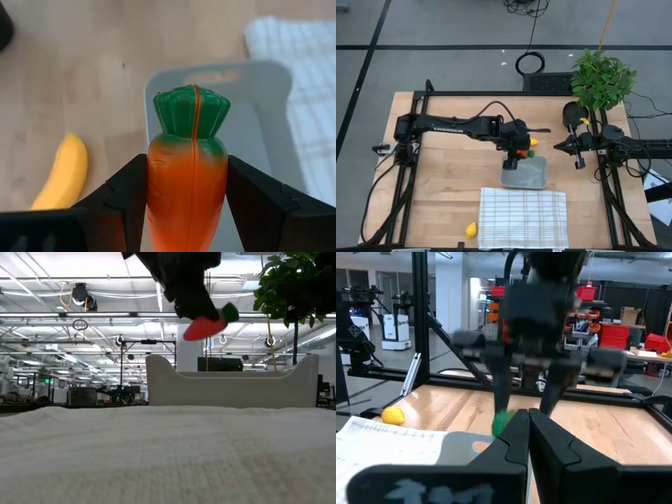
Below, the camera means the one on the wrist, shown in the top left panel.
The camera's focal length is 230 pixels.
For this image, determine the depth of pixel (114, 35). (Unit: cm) 30.7 cm.
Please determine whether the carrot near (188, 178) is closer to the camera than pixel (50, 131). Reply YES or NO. YES.
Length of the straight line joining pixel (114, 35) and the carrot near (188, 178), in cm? 27.8 cm.
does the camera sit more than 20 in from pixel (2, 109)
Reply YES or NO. NO.
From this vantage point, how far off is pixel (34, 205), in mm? 222 mm.
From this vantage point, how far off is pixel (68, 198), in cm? 22.7 cm.
